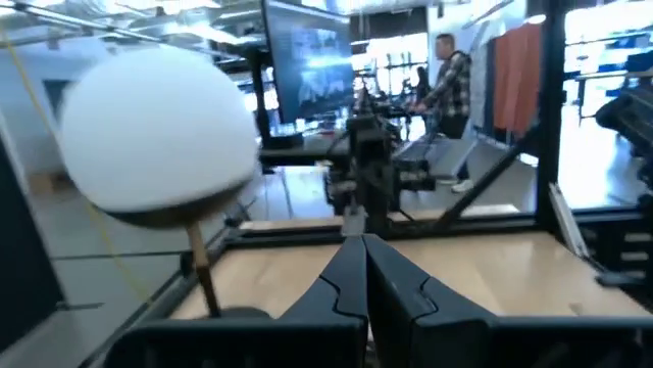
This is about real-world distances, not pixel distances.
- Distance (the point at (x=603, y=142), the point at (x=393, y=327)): 4.85 m.
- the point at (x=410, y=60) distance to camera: 3.84 m.
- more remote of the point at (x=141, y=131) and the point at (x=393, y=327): The point at (x=141, y=131).
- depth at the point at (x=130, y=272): 2.50 m.
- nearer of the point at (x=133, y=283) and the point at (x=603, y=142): The point at (x=133, y=283).
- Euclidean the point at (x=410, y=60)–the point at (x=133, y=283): 3.52 m.
